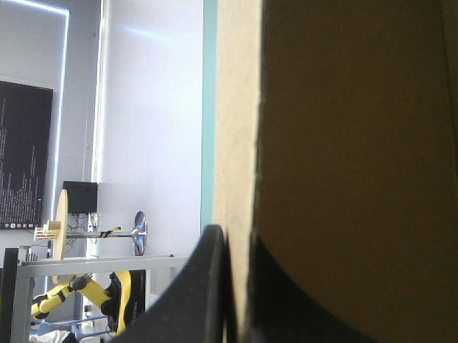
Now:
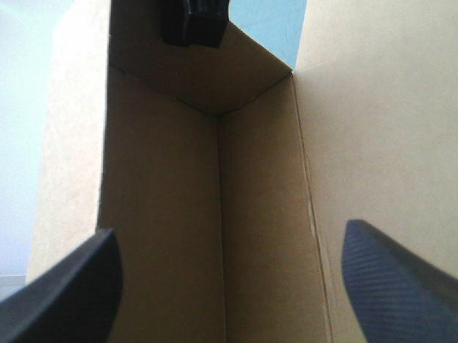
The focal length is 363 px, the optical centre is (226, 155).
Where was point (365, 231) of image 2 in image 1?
on the gripper
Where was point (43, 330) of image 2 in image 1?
on the gripper
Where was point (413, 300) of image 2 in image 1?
on the gripper
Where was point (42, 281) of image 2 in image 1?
on the gripper
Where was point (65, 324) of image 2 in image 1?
on the gripper
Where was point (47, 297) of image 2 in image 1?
on the gripper
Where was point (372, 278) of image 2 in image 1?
on the gripper
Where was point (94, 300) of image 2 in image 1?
on the gripper
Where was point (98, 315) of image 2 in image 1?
on the gripper
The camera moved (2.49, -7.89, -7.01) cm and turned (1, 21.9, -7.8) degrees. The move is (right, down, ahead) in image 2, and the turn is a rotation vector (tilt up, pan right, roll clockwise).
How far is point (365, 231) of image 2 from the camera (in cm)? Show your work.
In image 1: it moves with the camera, so can't triangulate
Estimated depth ~ 10.7 cm
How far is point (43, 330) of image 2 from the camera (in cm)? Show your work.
In image 1: it moves with the camera, so can't triangulate
Estimated depth ~ 7.4 cm
